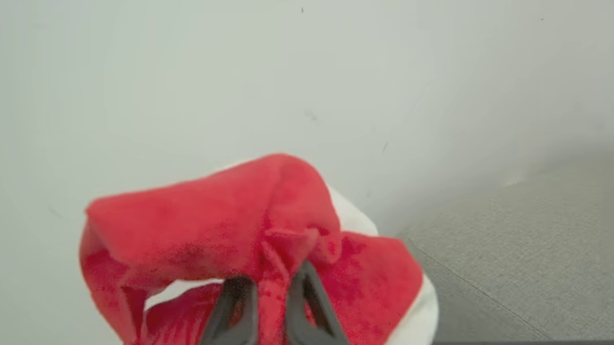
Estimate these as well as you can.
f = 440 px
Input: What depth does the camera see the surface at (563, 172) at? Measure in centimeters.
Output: around 74 centimeters
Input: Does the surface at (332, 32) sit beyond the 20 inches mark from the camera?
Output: yep
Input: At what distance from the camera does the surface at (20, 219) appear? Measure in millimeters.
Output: around 554 millimeters
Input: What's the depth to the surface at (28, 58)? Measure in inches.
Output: around 20 inches
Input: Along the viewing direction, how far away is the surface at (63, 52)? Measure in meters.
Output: around 0.53 meters
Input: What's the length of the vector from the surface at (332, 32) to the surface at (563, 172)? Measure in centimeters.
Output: around 43 centimeters
